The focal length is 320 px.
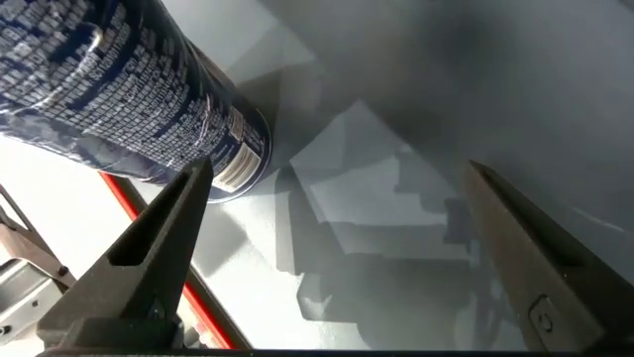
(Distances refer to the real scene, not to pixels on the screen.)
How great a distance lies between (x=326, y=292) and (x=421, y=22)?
0.182m

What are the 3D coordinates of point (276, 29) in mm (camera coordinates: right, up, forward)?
(-26, 103, 225)

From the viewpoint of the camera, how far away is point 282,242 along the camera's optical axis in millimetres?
202

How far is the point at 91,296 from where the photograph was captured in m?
0.068

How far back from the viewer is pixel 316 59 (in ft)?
0.720

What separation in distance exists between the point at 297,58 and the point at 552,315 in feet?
0.644

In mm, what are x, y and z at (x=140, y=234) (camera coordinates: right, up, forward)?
(-46, -15, 86)

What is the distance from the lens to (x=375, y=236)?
7.63 inches

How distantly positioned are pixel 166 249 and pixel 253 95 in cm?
15.4

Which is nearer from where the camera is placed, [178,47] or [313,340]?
[178,47]

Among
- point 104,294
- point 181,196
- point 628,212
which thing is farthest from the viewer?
point 628,212

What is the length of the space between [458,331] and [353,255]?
0.071m

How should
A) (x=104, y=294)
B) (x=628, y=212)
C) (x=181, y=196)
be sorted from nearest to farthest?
(x=104, y=294) → (x=181, y=196) → (x=628, y=212)

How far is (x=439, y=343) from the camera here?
0.594ft

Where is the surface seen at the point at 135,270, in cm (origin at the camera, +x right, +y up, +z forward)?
(-4.1, -2.1, 7.4)

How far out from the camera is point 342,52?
0.217 metres

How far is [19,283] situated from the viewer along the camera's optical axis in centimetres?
32.4

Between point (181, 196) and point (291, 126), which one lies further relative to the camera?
point (291, 126)

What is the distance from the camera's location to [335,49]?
0.219 meters

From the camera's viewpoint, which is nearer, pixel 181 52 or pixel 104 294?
pixel 104 294

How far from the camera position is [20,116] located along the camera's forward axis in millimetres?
79

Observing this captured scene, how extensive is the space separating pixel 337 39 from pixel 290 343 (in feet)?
0.639
